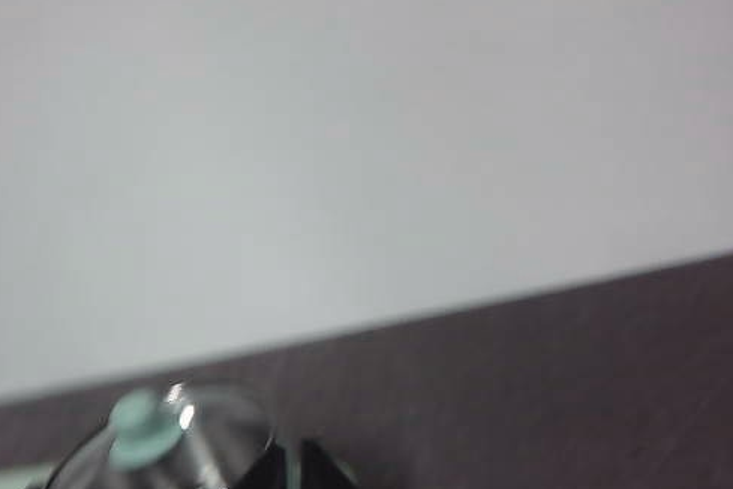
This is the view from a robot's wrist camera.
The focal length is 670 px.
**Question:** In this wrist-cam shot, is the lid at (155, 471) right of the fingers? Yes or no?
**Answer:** no

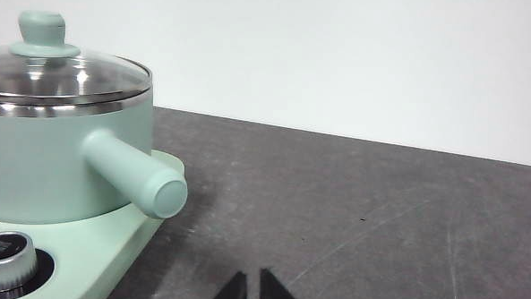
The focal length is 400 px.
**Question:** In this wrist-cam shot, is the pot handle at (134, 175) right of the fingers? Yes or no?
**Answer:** no

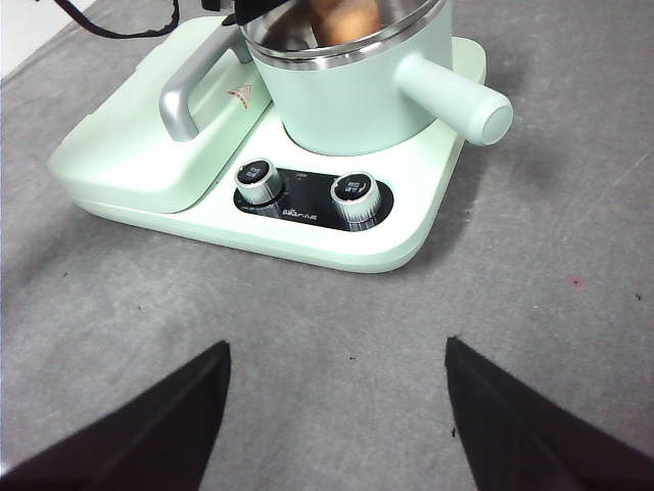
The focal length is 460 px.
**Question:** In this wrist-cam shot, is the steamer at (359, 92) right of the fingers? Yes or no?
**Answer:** yes

